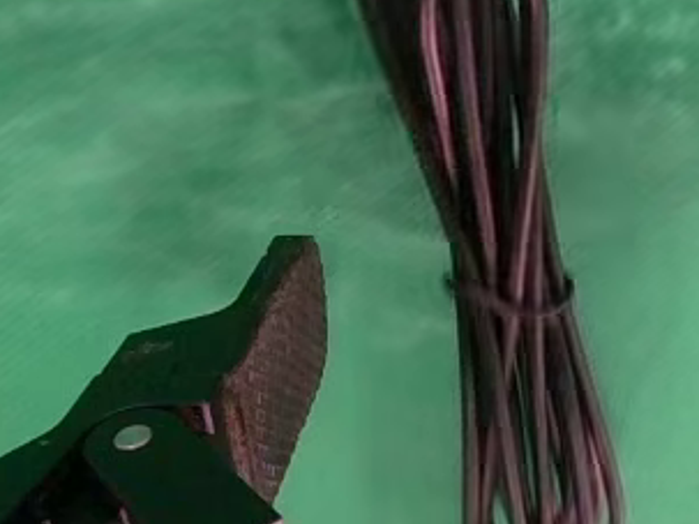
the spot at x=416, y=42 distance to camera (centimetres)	15.2
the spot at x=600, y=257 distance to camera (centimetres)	17.2
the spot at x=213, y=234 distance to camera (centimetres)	16.7
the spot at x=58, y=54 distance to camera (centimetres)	15.8
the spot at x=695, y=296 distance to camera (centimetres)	17.5
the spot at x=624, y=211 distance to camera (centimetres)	16.9
